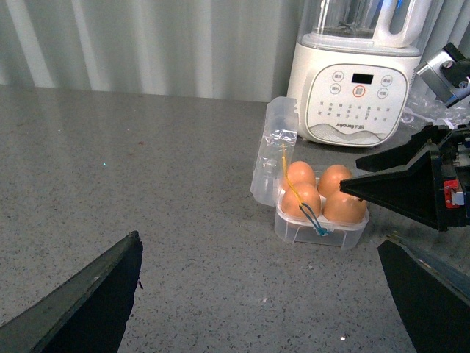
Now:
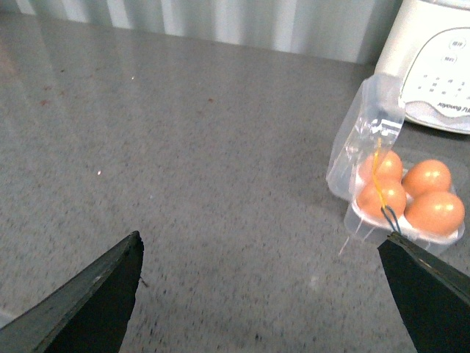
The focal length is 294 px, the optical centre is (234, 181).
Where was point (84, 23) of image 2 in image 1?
[2, 85]
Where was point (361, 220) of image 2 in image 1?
[287, 223]
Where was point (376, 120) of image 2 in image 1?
[278, 130]
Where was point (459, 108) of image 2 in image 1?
[352, 126]
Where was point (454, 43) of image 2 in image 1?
[335, 76]
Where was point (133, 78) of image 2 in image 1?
[59, 130]
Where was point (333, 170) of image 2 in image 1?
[253, 180]
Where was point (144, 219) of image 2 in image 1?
[77, 257]
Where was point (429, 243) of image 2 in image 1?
[345, 232]
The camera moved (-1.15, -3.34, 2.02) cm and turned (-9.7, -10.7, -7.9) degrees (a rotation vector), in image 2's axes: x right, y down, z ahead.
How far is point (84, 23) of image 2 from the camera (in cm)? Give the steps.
In image 1: (2, 85)
Lens distortion: small
With the camera's turn undone = (2, 85) rotated by (9.7, 10.7, 7.9) degrees = (84, 14)
Parallax in y = 14 - 23 = -9 px, too small to triangulate
Depth ≈ 78.9 cm
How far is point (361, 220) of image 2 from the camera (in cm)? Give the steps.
In image 1: (287, 223)
Lens distortion: small
With the camera's turn undone = (287, 223) rotated by (9.7, 10.7, 7.9) degrees = (342, 185)
Parallax in y = 185 - 220 = -35 px
Pixels from centre = 185 - 181 = 4 px
Depth = (focal length × move down - pixels from centre × move ahead) / parallax = (294 × (-3.34) - 4 × 2.02) / (-35) = (-981.96 - 8.08) / (-35) = -990.04 / (-35) = 28.3 cm
